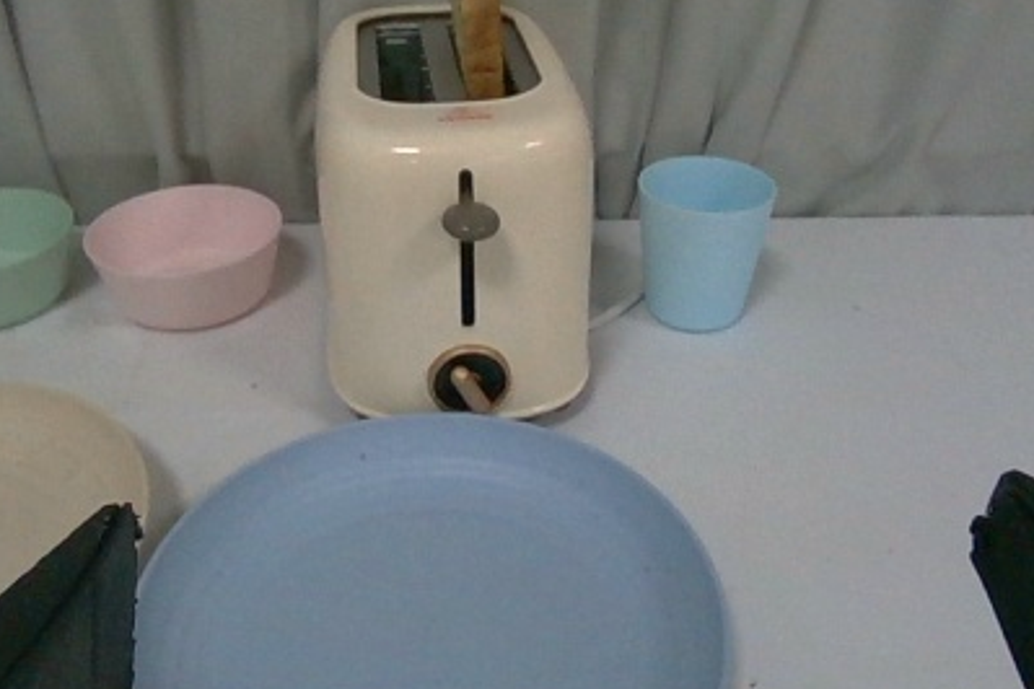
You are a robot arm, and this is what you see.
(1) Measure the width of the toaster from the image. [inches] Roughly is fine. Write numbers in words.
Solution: Five inches
